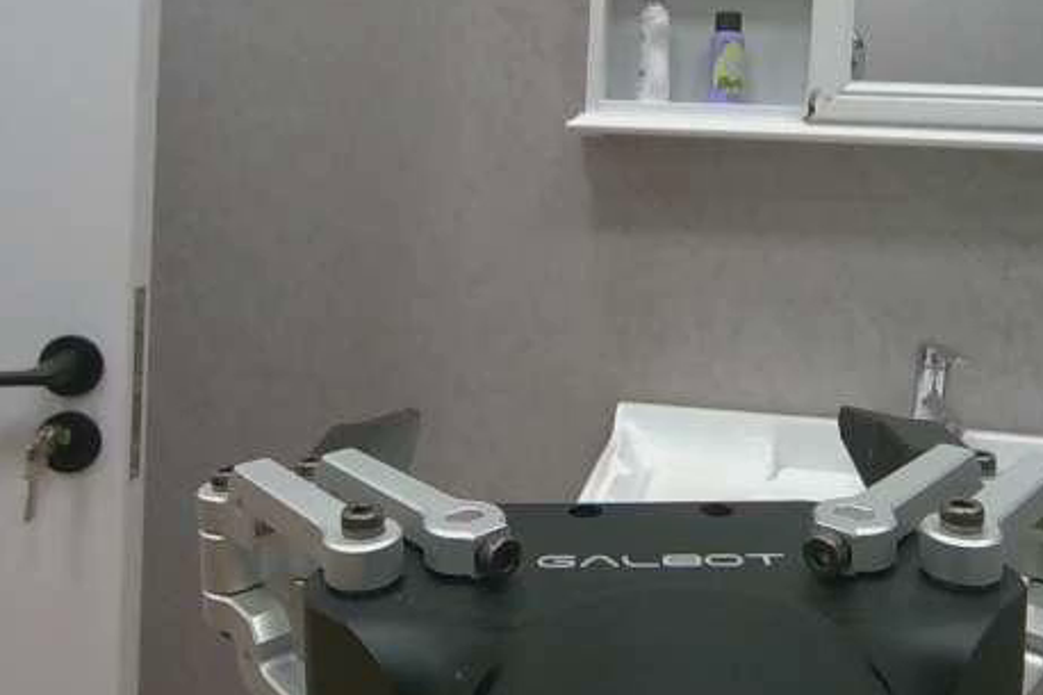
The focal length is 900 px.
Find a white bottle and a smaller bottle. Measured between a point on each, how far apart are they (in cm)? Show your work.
White bottle: pixel (654, 69), depth: about 114.1 cm
Smaller bottle: pixel (729, 58), depth: about 112.5 cm
Gap in the image plane: about 9.4 cm
Depth gap = 114.1 - 112.5 = 1.6 cm
Total distance = sqrt(gap in the image plane^2 + depth gap^2) = sqrt(9.4^2 + 1.6^2) = 9.5 cm
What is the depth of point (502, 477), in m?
1.275
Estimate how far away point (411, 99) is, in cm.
127.4
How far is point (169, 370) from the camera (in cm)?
135.6
